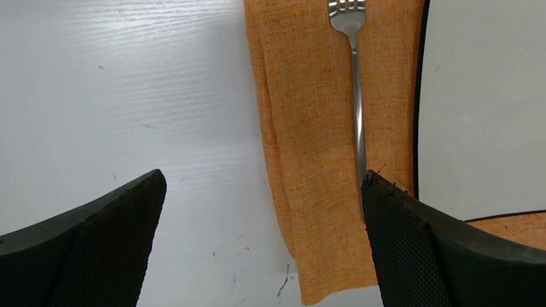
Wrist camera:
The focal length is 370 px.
Question: how much to nudge the hand left or right for the fork at 354,46
I need it in centimeters.
Answer: Around 6.1 centimetres right.

Question: How far must the end effector move forward until its tips are level with the fork at 354,46? I need it in centimeters.
Answer: That'd be 13.6 centimetres.

